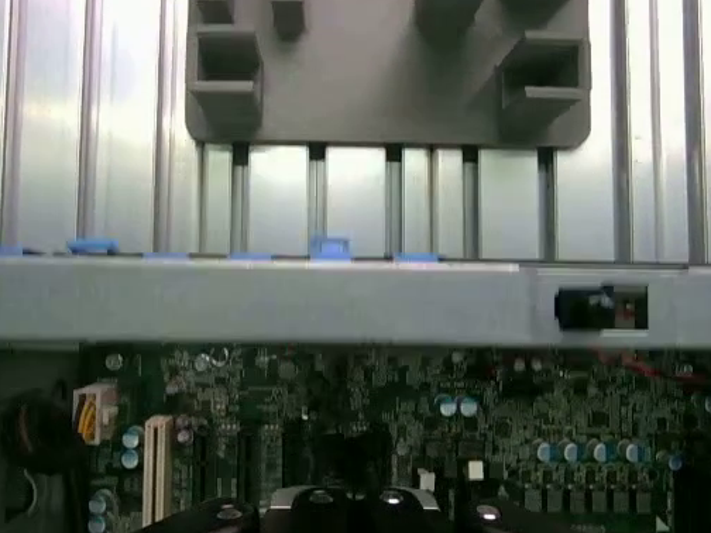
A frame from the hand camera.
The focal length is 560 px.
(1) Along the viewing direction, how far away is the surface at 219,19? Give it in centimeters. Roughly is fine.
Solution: That's 27 cm.
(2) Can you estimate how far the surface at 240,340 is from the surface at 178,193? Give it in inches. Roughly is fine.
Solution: Approximately 7 in.
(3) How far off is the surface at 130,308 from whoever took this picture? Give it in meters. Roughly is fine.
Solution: Its depth is about 0.11 m.
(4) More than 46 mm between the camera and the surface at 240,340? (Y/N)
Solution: Y
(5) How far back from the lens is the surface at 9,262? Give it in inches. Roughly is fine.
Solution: Somewhere near 4 in.
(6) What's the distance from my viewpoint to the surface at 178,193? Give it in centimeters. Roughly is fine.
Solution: The depth is 28 cm.
